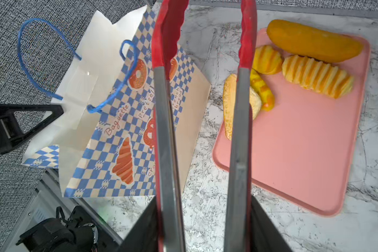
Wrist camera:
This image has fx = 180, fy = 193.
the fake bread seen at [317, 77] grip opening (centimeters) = 6.3
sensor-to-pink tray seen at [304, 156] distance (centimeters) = 38.6
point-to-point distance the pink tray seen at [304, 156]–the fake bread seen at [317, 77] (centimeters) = 16.1
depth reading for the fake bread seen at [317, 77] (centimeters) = 39.6
